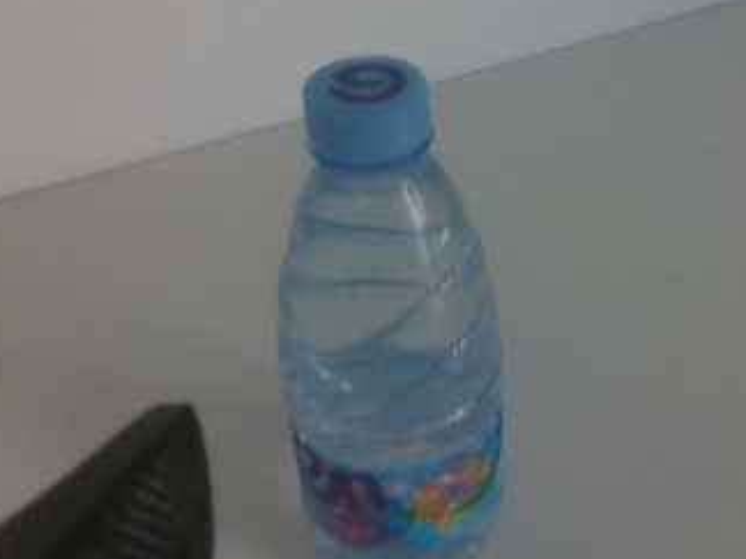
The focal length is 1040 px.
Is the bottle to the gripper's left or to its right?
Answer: left
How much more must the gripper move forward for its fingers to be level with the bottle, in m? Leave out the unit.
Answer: 0.159
